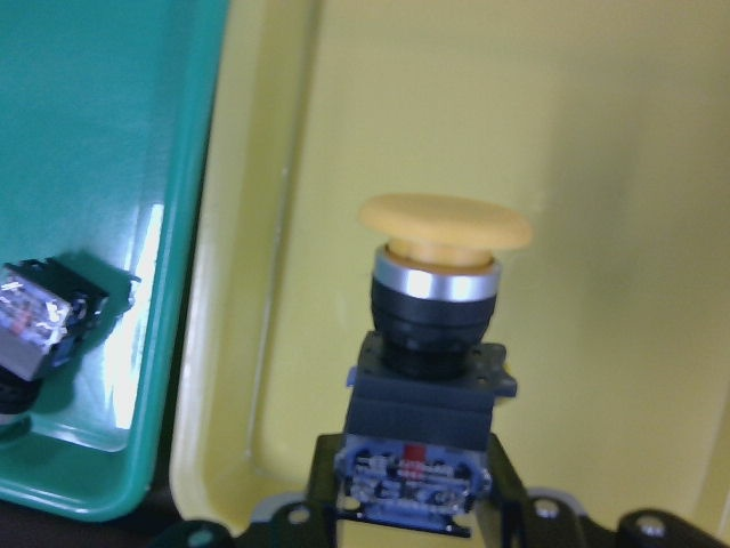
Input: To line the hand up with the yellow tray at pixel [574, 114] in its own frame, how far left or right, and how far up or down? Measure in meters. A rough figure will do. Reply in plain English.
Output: The in-plane displacement from the gripper axis to the yellow tray at pixel [574, 114] amounts to 0.07 m right and 0.12 m up.
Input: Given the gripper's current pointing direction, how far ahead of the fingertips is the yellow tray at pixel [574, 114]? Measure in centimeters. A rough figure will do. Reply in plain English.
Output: Counting only the direction the gripper points, the yellow tray at pixel [574, 114] is ahead of the jaw tips by 7 cm.
